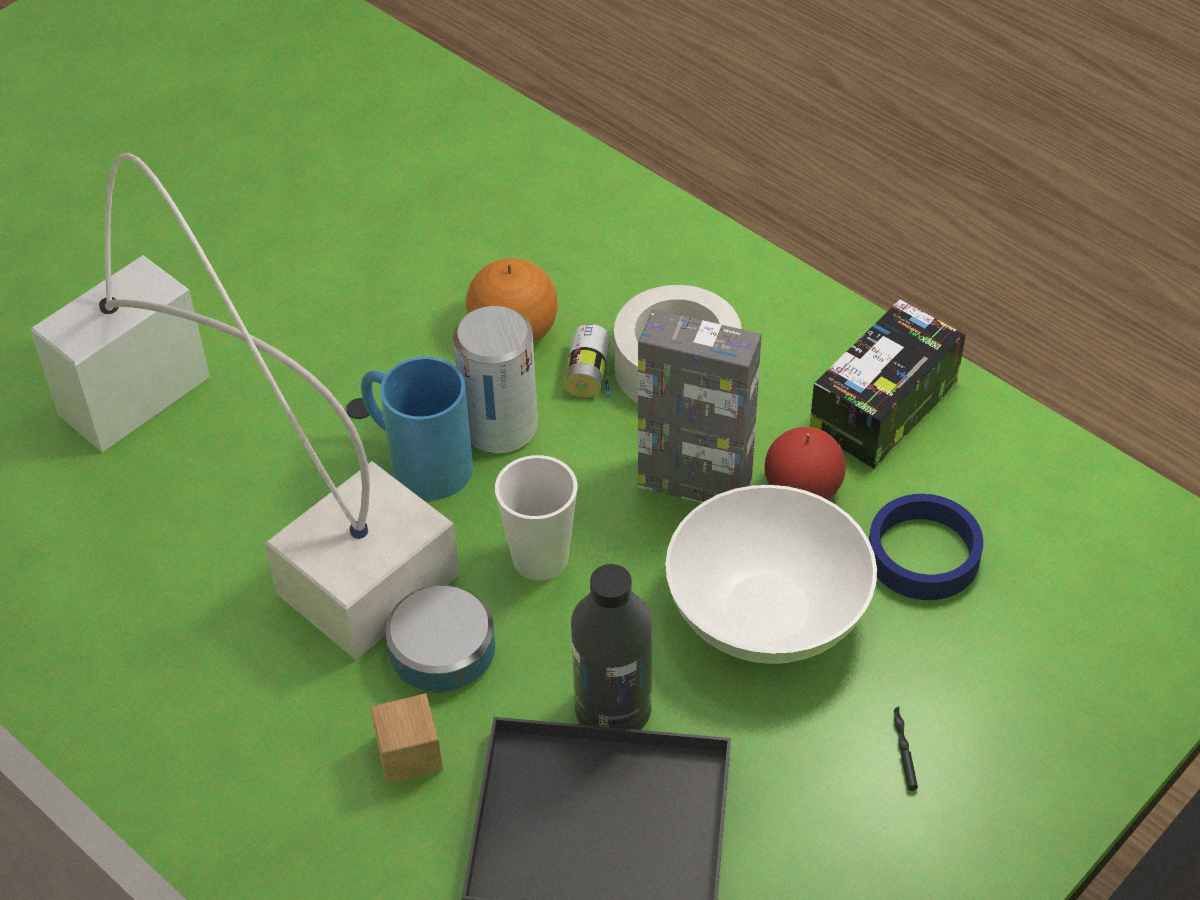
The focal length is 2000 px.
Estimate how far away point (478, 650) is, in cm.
155.8
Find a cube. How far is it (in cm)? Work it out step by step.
Position in the image: (406, 738)
Endpoints: (398, 700), (416, 775)
Span in the image = √((416 − 398)² + (775 − 700)²) = 77 px
Real span ≈ 5.9 cm
Depth = focal length × real span ÷ span in the image = 2000 × 5.9 ÷ 77 = 153.2 cm
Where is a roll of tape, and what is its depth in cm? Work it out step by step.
Position in the image: (931, 512)
Endpoints: (871, 547), (982, 547)
Span in the image = 982 − 871 = 111 px
Real span ≈ 9.0 cm
Depth = focal length × real span ÷ span in the image = 2000 × 9.0 ÷ 111 = 162.2 cm
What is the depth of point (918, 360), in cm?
171.1
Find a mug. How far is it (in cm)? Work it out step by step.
Position in the image: (424, 441)
Endpoints: (404, 361), (446, 497)
Span in the image = √((446 − 404)² + (497 − 361)²) = 142 px
Real span ≈ 12.1 cm
Depth = focal length × real span ÷ span in the image = 2000 × 12.1 ÷ 142 = 170.4 cm
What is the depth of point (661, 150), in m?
2.987
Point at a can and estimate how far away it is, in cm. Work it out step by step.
Position in the image: (497, 377)
Endpoints: (491, 306), (500, 453)
Span in the image = √((500 − 491)² + (453 − 306)²) = 147 px
Real span ≈ 13.1 cm
Depth = focal length × real span ÷ span in the image = 2000 × 13.1 ÷ 147 = 178.2 cm
